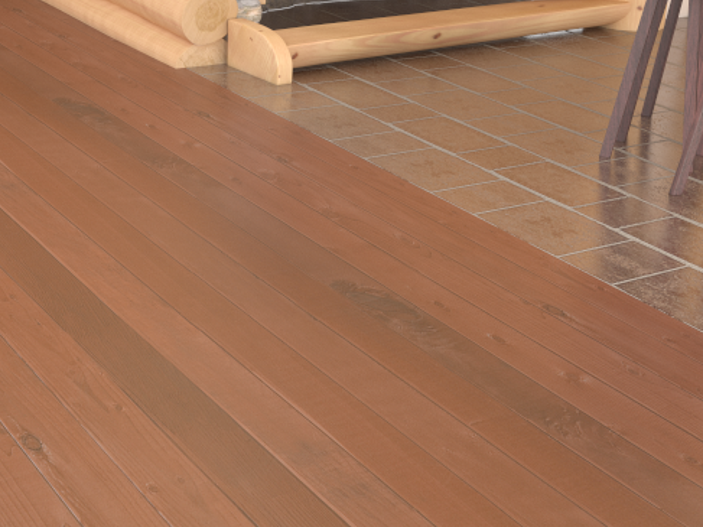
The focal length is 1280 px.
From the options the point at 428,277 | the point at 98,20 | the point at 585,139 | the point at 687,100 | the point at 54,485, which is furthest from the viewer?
the point at 98,20

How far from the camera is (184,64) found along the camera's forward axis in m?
7.38

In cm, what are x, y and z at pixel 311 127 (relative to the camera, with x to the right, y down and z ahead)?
(-20, -68, 643)

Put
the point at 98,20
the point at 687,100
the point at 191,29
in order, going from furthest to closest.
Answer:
the point at 98,20, the point at 191,29, the point at 687,100

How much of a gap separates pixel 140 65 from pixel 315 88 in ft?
3.47

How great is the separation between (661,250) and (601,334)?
90 cm

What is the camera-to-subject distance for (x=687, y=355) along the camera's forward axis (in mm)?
4268

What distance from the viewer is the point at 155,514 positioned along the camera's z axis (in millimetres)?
3232

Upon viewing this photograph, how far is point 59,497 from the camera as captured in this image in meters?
3.28

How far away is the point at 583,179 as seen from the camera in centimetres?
592

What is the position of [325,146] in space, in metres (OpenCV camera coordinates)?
(-0.13, -0.56, 6.16)

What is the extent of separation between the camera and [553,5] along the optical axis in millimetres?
8678

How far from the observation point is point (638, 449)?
145 inches

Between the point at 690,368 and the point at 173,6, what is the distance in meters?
4.20

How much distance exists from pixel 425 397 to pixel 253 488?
2.41 ft

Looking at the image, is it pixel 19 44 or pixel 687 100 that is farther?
pixel 19 44

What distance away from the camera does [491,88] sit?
24.1ft

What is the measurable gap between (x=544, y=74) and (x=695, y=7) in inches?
73.2

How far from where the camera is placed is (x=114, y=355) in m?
4.03

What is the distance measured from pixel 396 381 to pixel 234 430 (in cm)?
59

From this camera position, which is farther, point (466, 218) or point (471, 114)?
point (471, 114)

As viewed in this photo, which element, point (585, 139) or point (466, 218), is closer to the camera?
point (466, 218)

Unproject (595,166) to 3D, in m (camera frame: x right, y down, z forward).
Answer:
(1.15, -0.46, 6.10)
